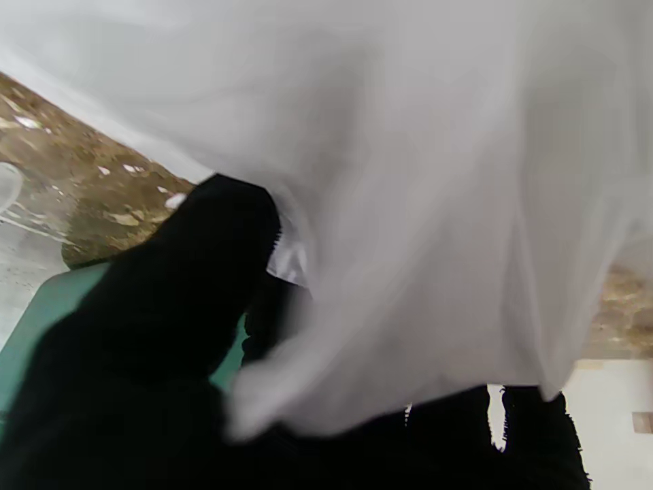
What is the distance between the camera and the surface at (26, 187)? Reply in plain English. In this image, the depth of the surface at (26, 187) is roughly 17.8 cm.
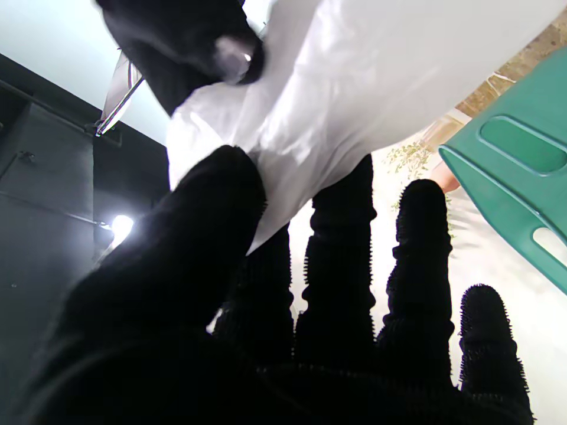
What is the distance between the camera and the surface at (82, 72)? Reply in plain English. In this image, the depth of the surface at (82, 72) is roughly 356.9 cm.
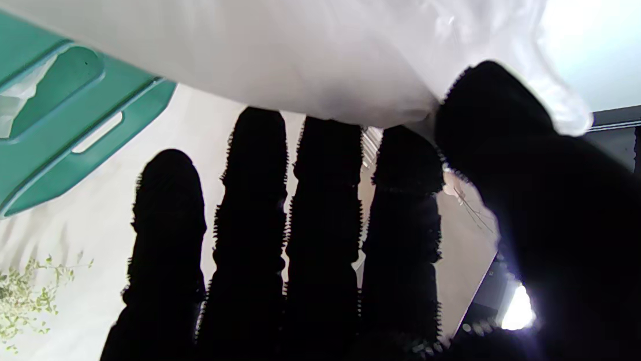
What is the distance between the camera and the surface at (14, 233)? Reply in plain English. In this image, the depth of the surface at (14, 233) is roughly 46.6 cm.
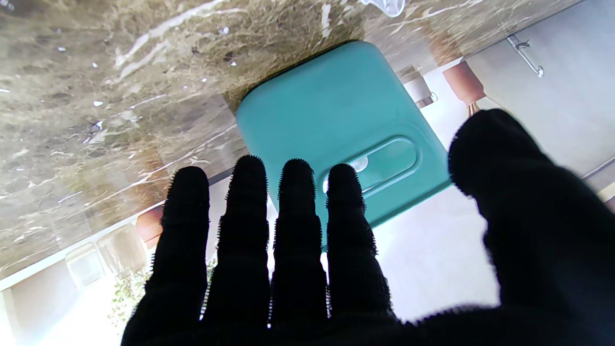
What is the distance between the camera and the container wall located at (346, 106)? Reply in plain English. In this image, the depth of the container wall located at (346, 106) is roughly 21.1 cm.
